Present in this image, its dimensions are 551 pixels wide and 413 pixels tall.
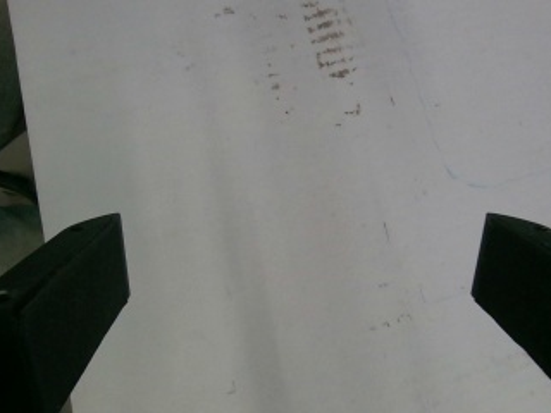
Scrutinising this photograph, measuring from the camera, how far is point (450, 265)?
284mm

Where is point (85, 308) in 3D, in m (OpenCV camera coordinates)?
(-0.038, 0.021, 0.074)

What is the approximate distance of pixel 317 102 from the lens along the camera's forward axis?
0.971 feet

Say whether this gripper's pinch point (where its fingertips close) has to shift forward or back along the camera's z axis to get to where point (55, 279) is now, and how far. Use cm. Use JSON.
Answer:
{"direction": "back", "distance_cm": 4.8}

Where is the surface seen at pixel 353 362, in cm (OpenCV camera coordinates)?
(5.4, 10.8, 26.1)

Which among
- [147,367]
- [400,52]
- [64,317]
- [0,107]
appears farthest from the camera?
[0,107]

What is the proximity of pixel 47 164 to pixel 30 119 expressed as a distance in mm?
37

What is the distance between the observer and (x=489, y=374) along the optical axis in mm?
271

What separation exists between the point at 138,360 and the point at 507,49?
0.387 m

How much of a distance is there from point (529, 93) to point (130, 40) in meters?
0.334

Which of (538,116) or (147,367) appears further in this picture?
(538,116)

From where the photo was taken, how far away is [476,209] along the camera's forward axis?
0.296 metres

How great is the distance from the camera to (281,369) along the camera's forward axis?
254 millimetres

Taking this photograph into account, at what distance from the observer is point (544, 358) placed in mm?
79

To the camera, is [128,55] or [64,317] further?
[128,55]

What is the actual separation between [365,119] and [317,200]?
78mm

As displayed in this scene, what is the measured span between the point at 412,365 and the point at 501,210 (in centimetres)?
14.1

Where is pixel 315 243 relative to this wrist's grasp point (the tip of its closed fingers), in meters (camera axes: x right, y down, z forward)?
(0.023, 0.021, 0.162)

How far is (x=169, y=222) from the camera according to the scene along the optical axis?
0.264 m

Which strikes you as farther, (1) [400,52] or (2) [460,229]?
(1) [400,52]

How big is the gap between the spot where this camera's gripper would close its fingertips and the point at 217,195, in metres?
0.167

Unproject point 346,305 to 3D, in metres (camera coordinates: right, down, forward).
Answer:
(0.051, 0.071, 0.268)

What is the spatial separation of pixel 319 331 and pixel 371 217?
0.091 m

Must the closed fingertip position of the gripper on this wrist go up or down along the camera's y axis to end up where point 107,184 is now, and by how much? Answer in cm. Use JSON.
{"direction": "up", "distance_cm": 2.2}

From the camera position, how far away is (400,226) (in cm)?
28.5

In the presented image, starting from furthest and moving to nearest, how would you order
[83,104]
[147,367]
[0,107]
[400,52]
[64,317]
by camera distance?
[0,107]
[400,52]
[83,104]
[147,367]
[64,317]

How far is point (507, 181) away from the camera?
0.999 feet
